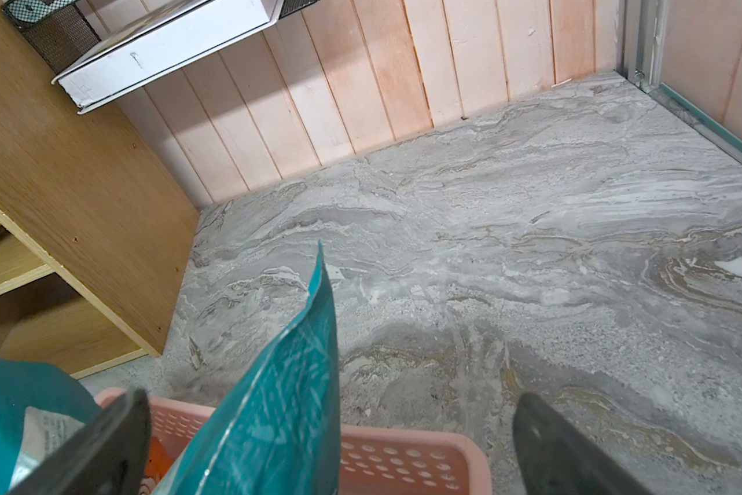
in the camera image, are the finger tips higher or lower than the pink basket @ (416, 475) higher
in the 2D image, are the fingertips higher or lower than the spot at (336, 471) higher
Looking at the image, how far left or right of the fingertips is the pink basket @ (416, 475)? right by 2.2 inches
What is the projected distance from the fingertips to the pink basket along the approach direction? 3.6 inches
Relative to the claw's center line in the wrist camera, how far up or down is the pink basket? down by 7.4 inches
